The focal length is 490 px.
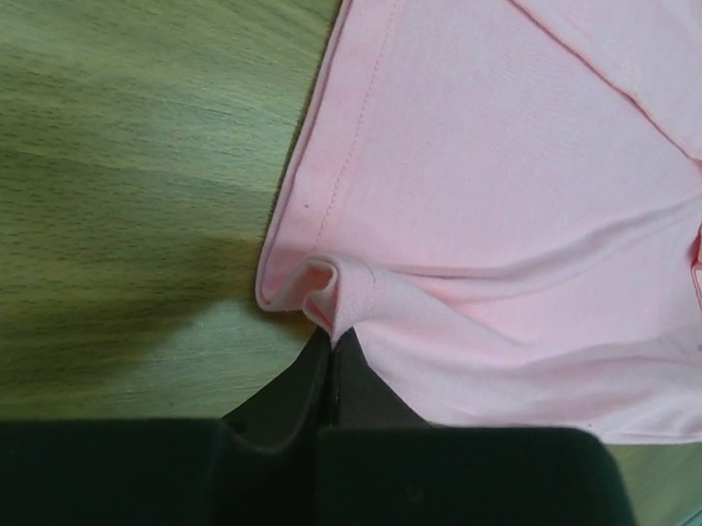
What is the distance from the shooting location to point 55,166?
0.412 feet

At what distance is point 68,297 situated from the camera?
134mm

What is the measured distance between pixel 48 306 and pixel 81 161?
0.130 feet

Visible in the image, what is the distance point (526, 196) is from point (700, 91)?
0.634ft

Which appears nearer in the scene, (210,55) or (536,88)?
(210,55)

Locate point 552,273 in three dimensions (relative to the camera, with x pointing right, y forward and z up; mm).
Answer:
(113, 274, -6)

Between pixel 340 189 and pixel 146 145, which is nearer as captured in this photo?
pixel 146 145

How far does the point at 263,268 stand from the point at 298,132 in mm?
47

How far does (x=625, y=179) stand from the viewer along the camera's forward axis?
0.305m

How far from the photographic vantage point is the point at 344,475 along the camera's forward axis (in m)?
0.032

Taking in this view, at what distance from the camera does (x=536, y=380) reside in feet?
0.923

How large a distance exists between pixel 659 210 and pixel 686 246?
0.232ft

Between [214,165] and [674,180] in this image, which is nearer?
[214,165]

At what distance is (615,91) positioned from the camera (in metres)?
0.277

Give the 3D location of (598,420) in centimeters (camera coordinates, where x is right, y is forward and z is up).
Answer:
(16.2, 31.6, -10.3)

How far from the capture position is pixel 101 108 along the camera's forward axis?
5.07 inches

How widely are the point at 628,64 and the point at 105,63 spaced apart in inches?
10.68

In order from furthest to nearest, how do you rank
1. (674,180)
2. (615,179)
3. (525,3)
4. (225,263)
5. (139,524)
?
(674,180)
(615,179)
(525,3)
(225,263)
(139,524)

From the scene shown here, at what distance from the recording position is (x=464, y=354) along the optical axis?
23.8cm

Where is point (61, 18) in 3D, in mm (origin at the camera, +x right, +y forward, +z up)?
(-70, 120, 59)

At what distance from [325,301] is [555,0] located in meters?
0.179

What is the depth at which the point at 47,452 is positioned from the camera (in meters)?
0.033

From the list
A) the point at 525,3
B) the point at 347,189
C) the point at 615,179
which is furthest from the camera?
the point at 615,179
